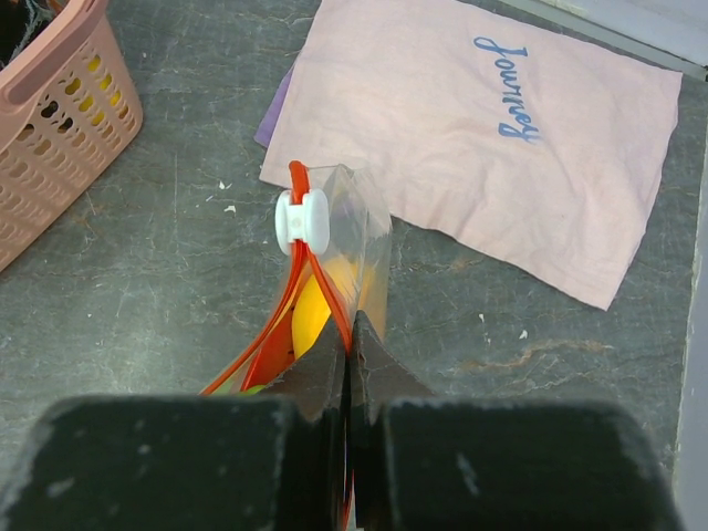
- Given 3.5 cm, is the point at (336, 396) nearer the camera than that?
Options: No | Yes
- No
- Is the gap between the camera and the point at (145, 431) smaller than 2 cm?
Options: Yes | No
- No
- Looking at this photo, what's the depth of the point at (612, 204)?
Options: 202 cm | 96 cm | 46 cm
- 46 cm
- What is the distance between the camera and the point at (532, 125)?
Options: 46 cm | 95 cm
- 46 cm
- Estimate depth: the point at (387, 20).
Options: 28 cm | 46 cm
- 46 cm
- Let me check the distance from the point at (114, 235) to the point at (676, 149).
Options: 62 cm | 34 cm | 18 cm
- 62 cm
